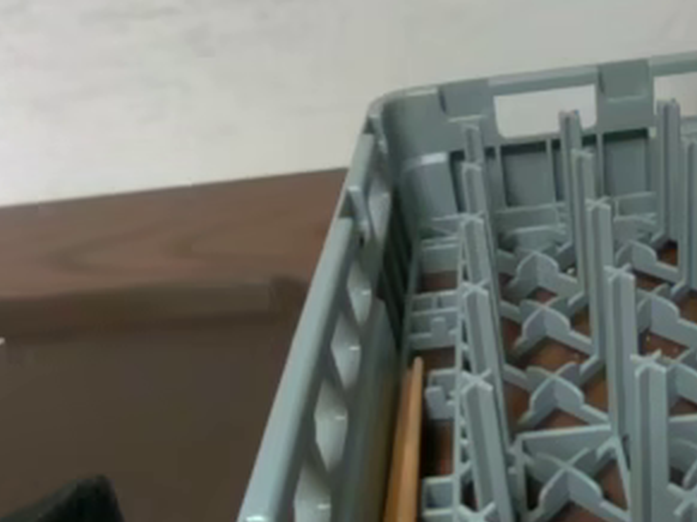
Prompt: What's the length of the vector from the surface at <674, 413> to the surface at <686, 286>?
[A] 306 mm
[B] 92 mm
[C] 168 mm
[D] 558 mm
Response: B

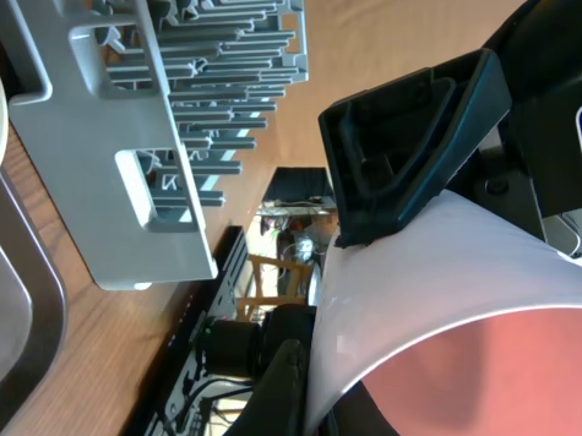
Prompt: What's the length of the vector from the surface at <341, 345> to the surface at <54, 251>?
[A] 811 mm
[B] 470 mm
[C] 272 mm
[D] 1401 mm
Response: C

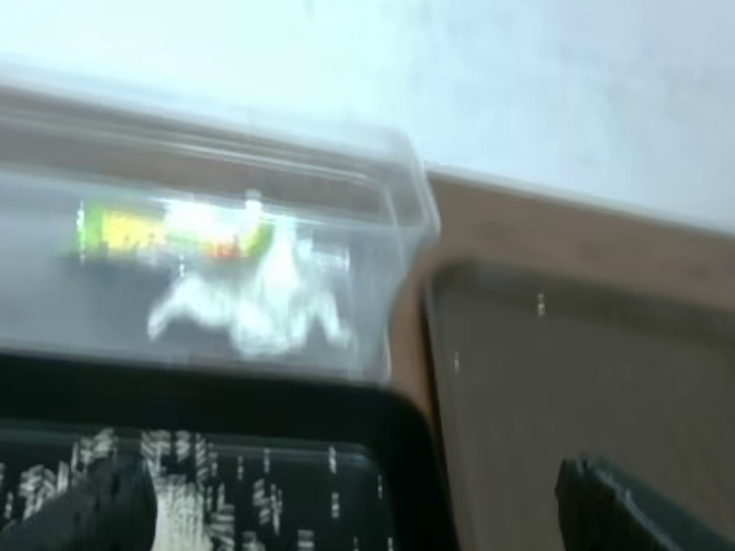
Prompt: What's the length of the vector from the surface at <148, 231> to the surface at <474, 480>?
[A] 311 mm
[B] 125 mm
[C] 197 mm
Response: C

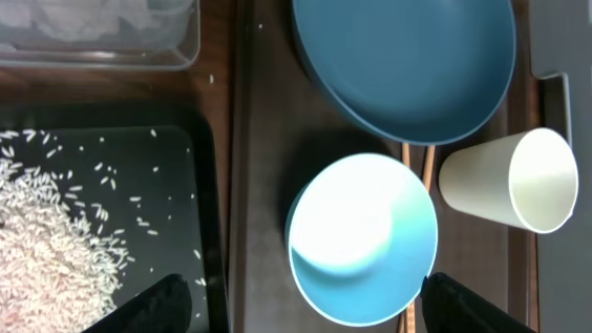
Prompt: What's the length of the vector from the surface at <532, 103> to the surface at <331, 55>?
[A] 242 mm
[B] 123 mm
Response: A

